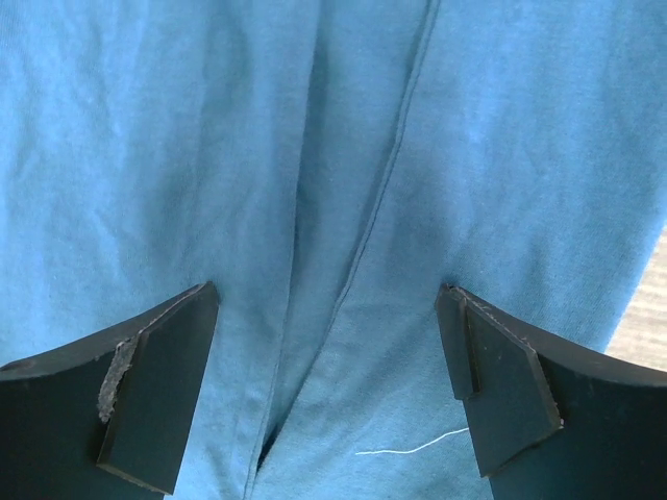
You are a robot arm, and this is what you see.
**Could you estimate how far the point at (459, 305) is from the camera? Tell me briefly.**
Along the camera's viewing axis, the point at (459, 305) is 13.2 cm out.

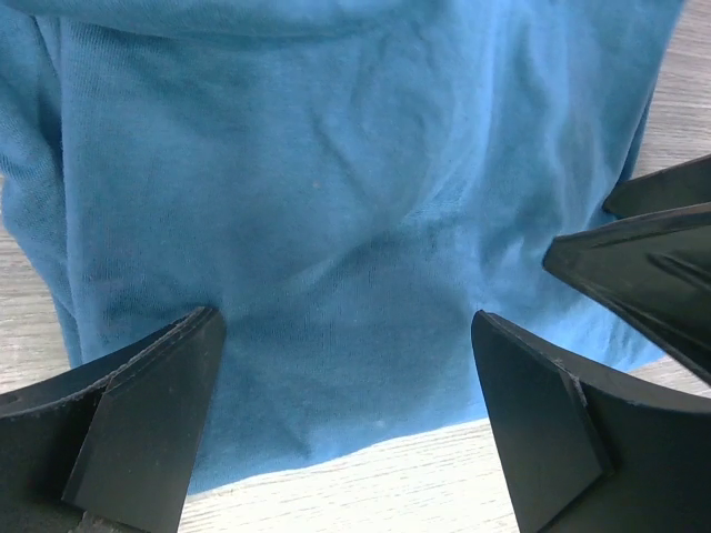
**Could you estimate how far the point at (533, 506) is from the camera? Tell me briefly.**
Along the camera's viewing axis, the point at (533, 506) is 10.2 cm out.

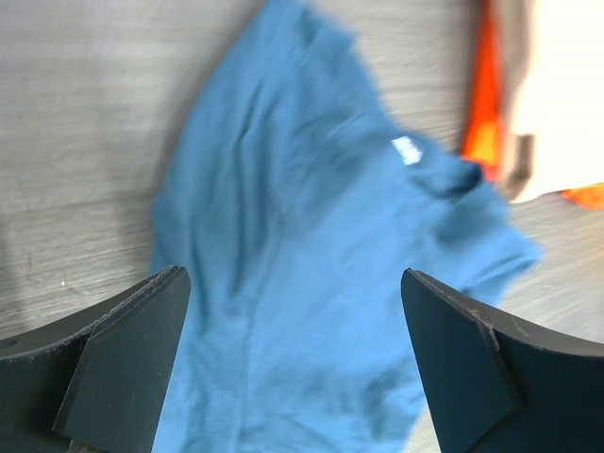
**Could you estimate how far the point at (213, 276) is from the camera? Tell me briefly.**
Along the camera's viewing axis, the point at (213, 276) is 20.4 cm out.

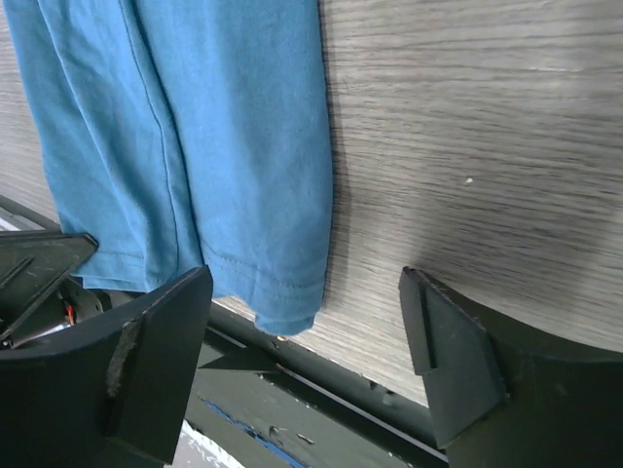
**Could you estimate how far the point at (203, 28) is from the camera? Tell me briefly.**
Along the camera's viewing axis, the point at (203, 28) is 15.7 cm out.

